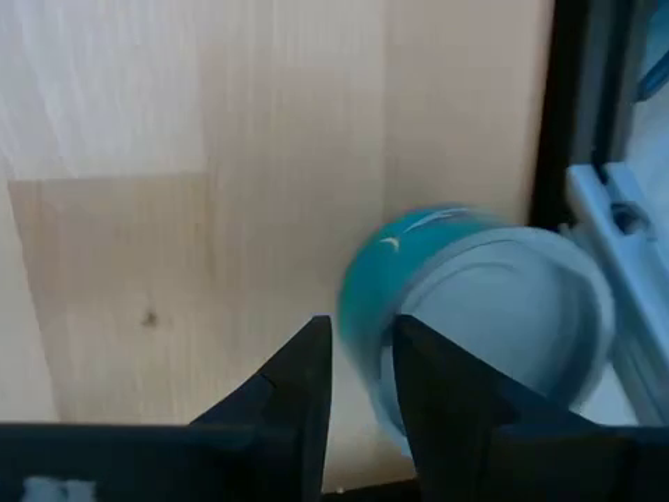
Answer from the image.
Estimate how far from the lens pixel [180, 141] is.
4 inches

How far is pixel [268, 29] away from the teal can @ [478, 328]?
4 inches

Could you estimate how far the teal can @ [478, 328] is from the camera?
5 inches

